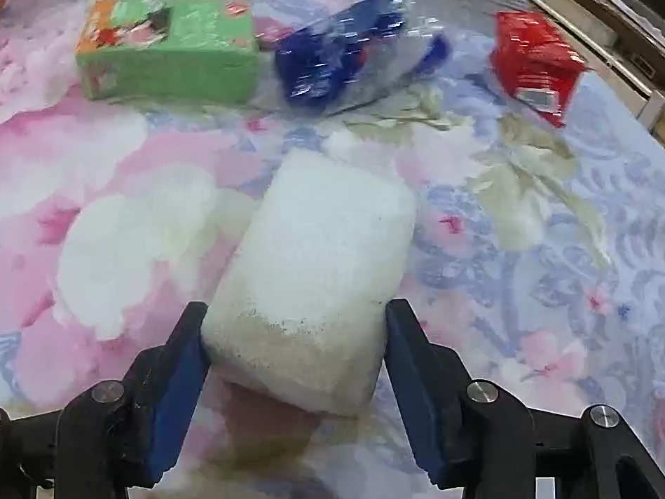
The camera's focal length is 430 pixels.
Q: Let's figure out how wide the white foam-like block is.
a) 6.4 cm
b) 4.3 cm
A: b
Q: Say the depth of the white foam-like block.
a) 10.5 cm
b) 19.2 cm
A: a
